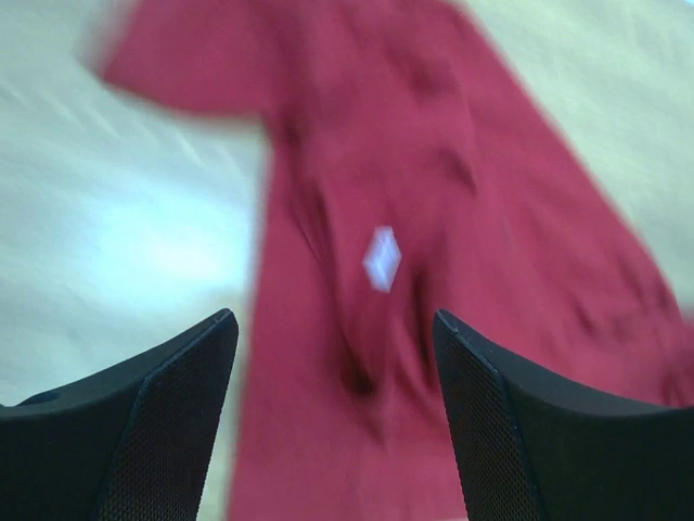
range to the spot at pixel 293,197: 10.8 inches
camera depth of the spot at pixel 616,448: 1.9 inches
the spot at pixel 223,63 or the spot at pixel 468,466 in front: the spot at pixel 468,466
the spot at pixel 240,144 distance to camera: 10.6 inches
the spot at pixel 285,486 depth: 10.4 inches
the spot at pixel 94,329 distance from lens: 9.4 inches
